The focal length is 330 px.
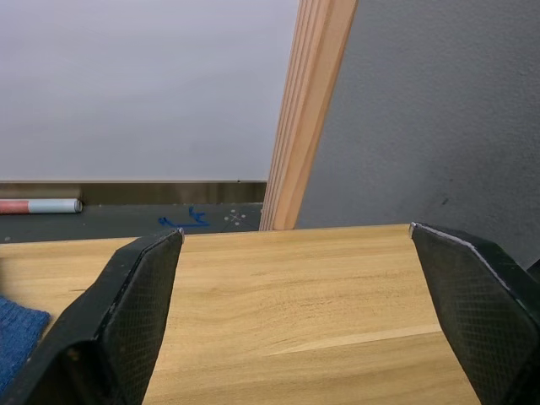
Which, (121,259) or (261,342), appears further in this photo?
(261,342)

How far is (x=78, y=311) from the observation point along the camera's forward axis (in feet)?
0.200

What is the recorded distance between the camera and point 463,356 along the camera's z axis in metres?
0.078

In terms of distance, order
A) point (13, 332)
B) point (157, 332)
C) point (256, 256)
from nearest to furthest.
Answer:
point (157, 332) → point (13, 332) → point (256, 256)

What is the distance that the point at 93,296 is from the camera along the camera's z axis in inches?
2.52

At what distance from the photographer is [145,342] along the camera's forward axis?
2.88 inches

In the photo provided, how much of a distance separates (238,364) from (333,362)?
0.059 meters

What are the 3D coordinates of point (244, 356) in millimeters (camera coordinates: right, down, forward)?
(-16, 96, 200)

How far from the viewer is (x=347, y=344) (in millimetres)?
211

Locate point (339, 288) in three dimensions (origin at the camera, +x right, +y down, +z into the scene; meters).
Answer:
(0.051, 0.064, 0.240)

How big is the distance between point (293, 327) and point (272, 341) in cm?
1.7

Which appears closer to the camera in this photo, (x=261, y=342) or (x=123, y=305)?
(x=123, y=305)

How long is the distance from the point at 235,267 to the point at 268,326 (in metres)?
0.052

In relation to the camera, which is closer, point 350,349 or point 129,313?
point 129,313

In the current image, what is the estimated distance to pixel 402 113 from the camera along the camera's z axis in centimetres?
50.2

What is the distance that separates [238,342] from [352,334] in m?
0.075

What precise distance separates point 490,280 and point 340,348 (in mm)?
161

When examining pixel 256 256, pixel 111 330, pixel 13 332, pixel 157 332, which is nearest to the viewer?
pixel 111 330

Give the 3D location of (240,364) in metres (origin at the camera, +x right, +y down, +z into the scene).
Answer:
(-0.019, 0.099, 0.197)

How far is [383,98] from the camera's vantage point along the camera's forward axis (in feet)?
1.574

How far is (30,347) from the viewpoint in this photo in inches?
7.30

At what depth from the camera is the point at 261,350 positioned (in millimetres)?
203

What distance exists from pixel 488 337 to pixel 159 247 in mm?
78
